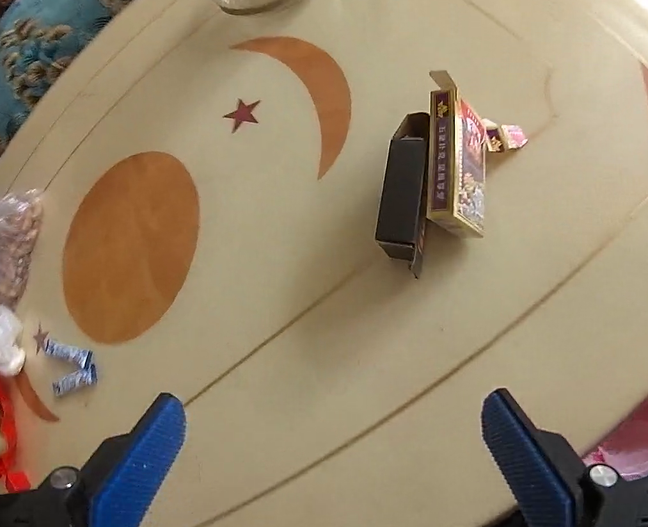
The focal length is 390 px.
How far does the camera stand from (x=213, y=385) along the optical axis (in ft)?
1.037

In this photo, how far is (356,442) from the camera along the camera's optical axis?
27.5cm

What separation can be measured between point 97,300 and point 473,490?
1.316ft

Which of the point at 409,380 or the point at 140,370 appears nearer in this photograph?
the point at 409,380

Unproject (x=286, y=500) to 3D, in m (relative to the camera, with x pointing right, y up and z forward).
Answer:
(-0.033, -0.193, 0.281)

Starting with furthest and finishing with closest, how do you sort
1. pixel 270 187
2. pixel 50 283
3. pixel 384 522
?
pixel 50 283 → pixel 270 187 → pixel 384 522

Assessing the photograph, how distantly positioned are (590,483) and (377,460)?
23.0 cm

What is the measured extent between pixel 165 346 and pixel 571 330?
1.122ft

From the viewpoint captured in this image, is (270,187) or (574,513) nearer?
(574,513)

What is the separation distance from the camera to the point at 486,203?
279 mm

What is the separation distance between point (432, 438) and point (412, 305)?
10.0 cm

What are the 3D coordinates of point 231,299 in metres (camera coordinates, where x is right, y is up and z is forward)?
(-0.078, -0.030, 0.325)

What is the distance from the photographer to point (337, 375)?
0.288 meters

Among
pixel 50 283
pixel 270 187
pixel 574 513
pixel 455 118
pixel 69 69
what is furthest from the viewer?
pixel 69 69

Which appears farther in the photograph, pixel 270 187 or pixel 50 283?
pixel 50 283

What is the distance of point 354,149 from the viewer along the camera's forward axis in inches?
12.50

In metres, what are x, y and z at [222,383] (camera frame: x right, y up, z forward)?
(-0.086, -0.100, 0.314)

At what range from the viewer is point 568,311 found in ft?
0.811

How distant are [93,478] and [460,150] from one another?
236 mm

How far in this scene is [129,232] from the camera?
0.374m

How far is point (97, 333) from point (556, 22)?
1.868 ft

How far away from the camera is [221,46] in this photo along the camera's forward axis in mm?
388

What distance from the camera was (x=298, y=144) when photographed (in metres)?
0.333
